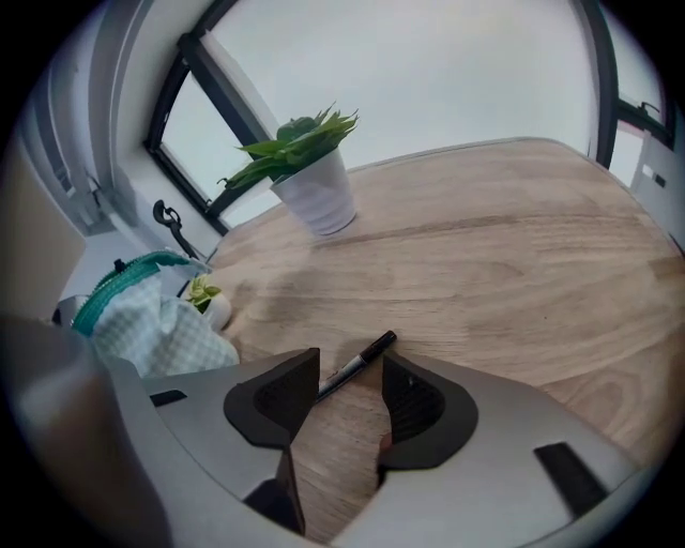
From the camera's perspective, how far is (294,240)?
276 mm

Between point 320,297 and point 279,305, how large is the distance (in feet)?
0.197

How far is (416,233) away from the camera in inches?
6.38

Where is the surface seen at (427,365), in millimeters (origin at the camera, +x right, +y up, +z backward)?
(41, -50, -74)

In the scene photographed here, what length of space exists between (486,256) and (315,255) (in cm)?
19.4

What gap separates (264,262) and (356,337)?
0.773ft

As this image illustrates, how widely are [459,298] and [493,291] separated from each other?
0.088 ft

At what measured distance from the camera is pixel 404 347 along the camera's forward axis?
0.338ft

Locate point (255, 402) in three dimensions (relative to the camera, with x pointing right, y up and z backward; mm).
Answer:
(-34, -46, -43)

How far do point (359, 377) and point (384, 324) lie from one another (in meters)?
0.043

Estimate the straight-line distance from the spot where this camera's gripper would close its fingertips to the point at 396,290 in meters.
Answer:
0.065

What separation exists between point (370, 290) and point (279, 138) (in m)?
0.229

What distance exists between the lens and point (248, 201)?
0.948 meters

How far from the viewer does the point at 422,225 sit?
166 mm

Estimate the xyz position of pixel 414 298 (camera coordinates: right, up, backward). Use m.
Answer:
(0.051, -0.021, -0.122)

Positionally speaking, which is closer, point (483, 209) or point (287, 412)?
point (287, 412)

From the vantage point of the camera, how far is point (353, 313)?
0.451 feet

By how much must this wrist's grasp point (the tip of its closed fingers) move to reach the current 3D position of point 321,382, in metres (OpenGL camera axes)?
(-0.015, -0.031, -0.001)

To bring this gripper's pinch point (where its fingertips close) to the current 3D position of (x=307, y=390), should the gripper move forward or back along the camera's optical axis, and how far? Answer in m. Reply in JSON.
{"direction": "back", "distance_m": 0.027}

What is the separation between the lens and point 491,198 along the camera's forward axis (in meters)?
0.144

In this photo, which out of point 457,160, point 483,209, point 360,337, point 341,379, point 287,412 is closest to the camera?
point 287,412

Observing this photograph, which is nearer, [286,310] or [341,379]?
[341,379]

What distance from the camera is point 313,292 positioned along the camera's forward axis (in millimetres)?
174

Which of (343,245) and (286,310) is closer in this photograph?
(286,310)

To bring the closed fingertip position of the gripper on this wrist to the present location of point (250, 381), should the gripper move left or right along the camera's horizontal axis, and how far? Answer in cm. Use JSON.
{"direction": "left", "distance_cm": 3.4}

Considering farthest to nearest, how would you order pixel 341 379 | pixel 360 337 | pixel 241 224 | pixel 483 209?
1. pixel 241 224
2. pixel 483 209
3. pixel 360 337
4. pixel 341 379

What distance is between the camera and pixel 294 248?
0.256m
